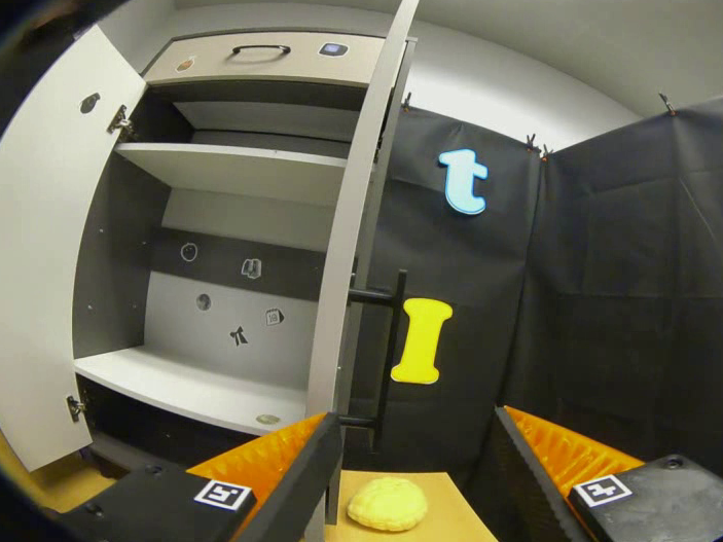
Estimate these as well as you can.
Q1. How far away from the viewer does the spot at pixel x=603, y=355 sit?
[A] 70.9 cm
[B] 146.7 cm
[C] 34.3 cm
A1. A

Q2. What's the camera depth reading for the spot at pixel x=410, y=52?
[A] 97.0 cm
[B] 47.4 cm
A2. B

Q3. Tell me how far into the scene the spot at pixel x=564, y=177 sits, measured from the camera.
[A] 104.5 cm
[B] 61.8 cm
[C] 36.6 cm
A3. A

